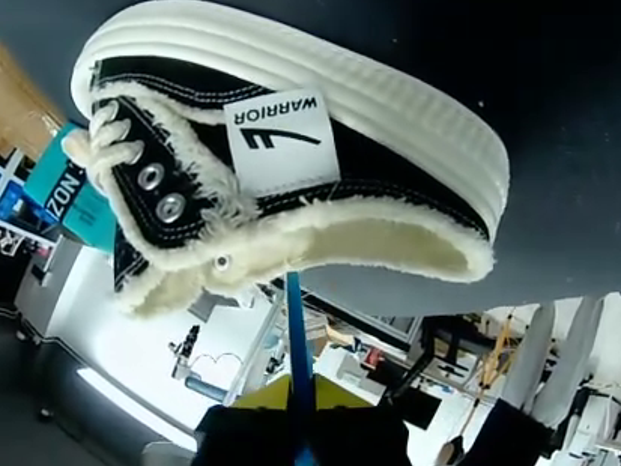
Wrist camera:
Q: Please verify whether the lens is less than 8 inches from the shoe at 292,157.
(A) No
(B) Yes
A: B
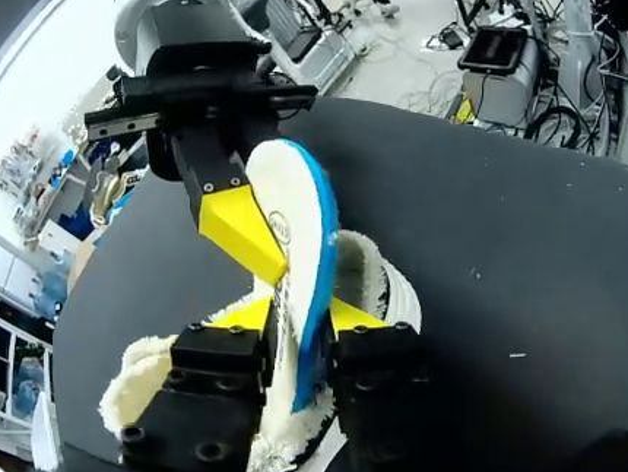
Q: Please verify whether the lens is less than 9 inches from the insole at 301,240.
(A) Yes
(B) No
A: A
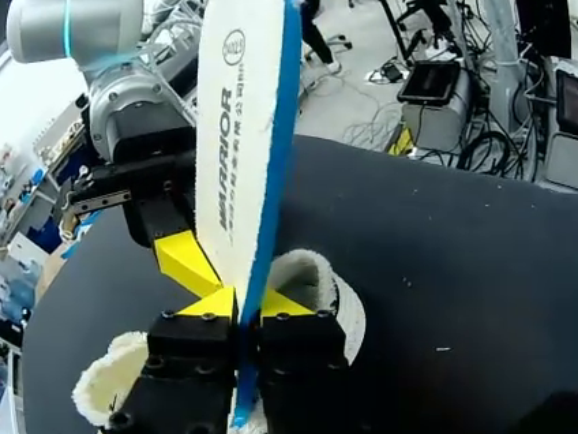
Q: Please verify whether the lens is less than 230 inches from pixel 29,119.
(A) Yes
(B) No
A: A
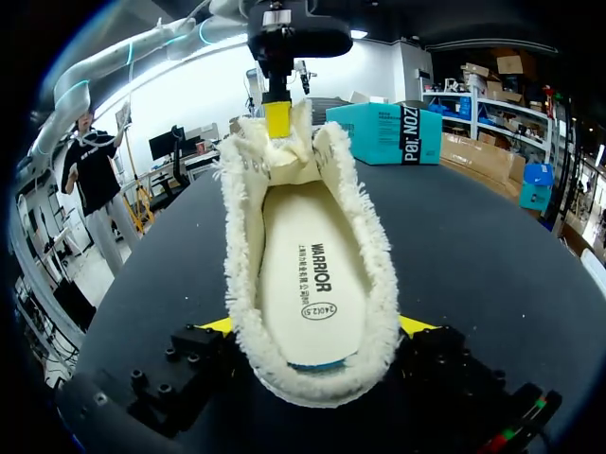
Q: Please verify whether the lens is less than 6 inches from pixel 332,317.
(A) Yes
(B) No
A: A
